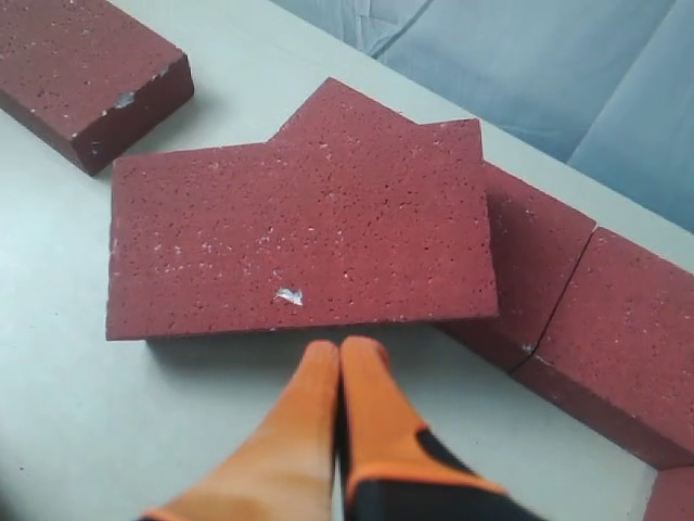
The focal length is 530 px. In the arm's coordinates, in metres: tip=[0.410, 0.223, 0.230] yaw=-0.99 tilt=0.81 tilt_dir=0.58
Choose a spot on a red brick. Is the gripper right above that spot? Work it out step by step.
Red brick: pixel (376, 230)
Where the gripper would land: (335, 456)
Gap right in the picture ~ 0.023 m
Gap up in the picture ~ 0.119 m
Picture right, in the arm's axes = (cos(yaw), sin(yaw)) = (cos(-0.99), sin(-0.99)) = (0.549, -0.836)
Picture up, in the arm's axes = (-sin(yaw), cos(yaw)) = (0.836, 0.549)
Move = gap right * picture right + gap up * picture up = 0.023 * (0.549, -0.836) + 0.119 * (0.836, 0.549) = (0.112, 0.046) m
Target = tip + move = (0.410, 0.223) + (0.112, 0.046) = (0.522, 0.269) m
Length of the move = sqrt(0.112**2 + 0.046**2) = 0.121 m
Lined up (within 0.02 m)? 0.121 >= 0.02, so no
